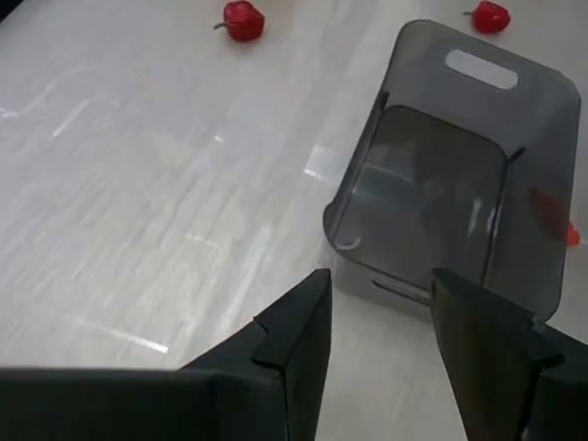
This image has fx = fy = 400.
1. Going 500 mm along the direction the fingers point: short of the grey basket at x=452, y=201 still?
no
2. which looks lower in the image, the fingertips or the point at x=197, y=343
the point at x=197, y=343
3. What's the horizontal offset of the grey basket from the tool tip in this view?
77 mm to the right
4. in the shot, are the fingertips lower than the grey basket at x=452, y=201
yes
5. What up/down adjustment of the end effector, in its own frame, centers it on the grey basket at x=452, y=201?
37 mm down
